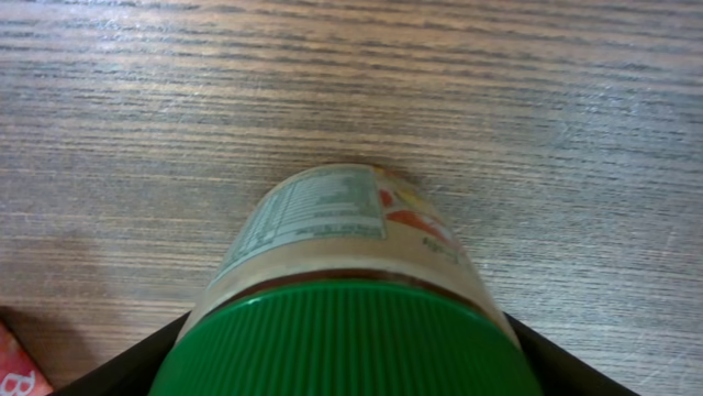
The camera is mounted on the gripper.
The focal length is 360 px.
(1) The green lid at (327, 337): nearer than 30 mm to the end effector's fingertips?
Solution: No.
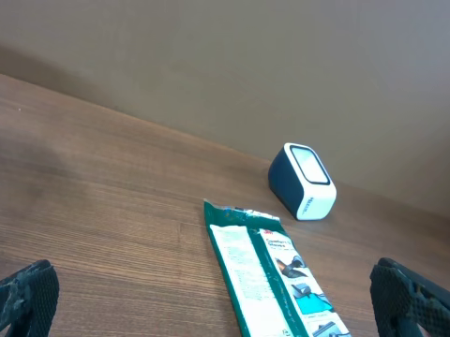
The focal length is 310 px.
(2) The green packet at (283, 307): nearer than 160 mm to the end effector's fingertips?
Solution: No.
